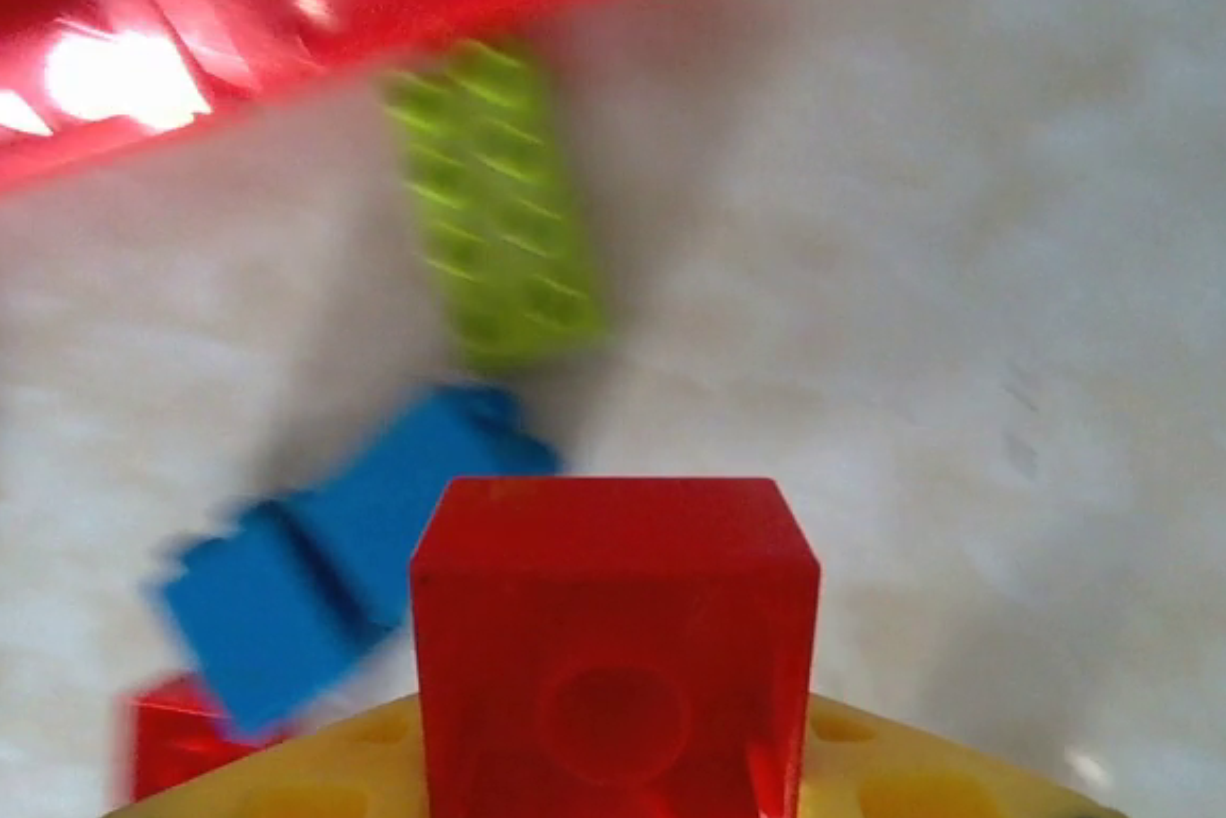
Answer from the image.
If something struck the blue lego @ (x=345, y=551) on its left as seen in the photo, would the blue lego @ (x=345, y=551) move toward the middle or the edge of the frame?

the middle

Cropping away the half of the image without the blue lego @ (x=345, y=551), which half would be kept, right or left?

left

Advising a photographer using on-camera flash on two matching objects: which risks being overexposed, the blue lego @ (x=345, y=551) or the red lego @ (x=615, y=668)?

the red lego

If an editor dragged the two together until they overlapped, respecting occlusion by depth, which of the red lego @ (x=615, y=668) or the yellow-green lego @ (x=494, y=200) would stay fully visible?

the red lego

